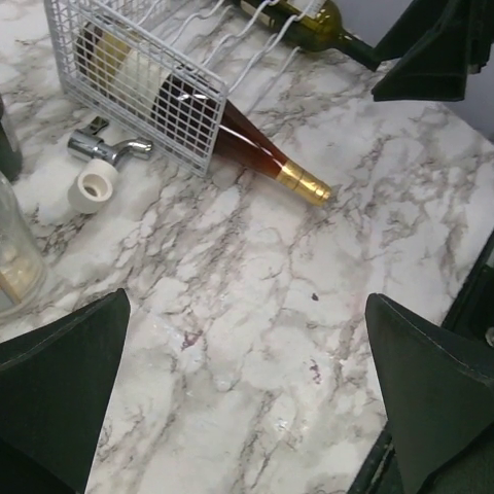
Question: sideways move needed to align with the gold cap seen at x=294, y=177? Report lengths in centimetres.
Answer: 4.2 centimetres right.

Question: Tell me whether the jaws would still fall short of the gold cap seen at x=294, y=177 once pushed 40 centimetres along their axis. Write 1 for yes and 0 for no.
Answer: 0

